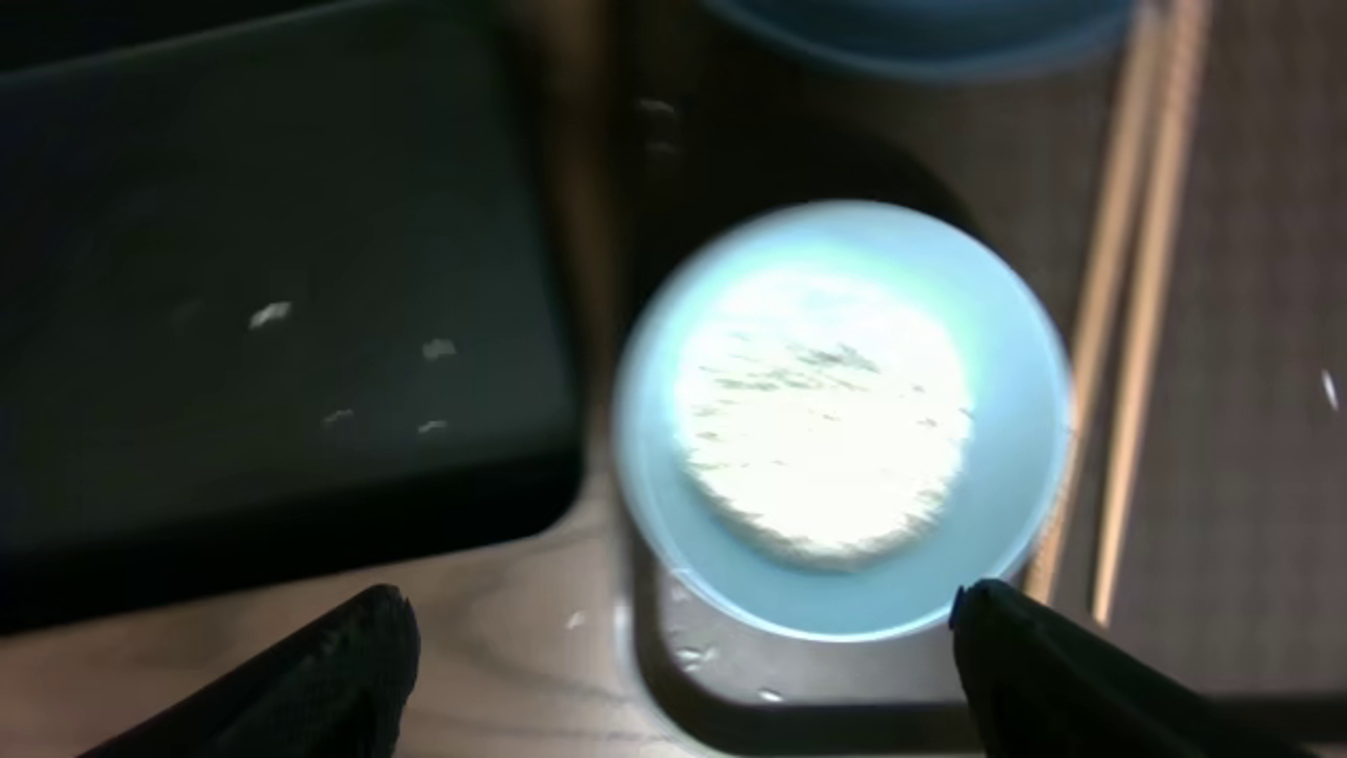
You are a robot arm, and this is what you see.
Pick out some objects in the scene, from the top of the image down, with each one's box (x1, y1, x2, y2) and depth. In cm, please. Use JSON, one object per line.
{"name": "wooden chopstick", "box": [1092, 0, 1210, 625], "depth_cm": 21.4}
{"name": "wooden chopstick", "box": [1025, 0, 1164, 604], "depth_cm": 21.9}
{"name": "dark brown tray", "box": [623, 0, 1347, 754], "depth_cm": 22.4}
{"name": "light blue bowl", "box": [615, 200, 1071, 642], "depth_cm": 19.4}
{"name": "white rice", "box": [674, 270, 972, 571], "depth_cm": 22.7}

